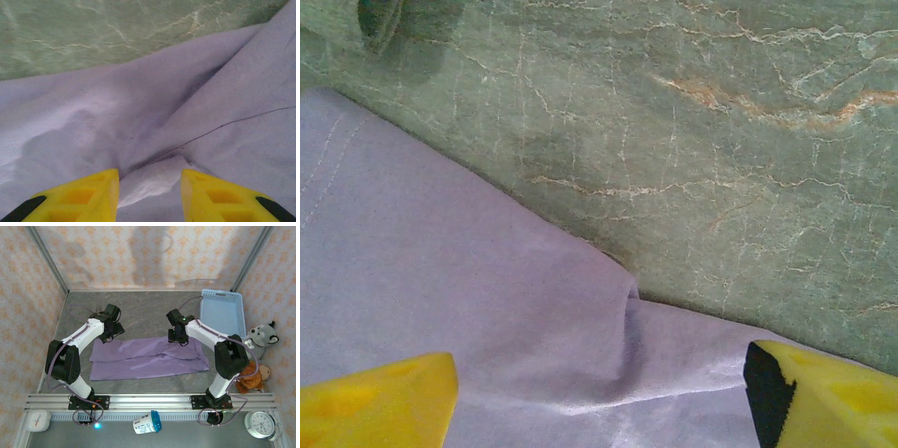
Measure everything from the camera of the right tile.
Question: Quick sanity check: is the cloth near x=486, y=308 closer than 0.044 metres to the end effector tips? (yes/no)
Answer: no

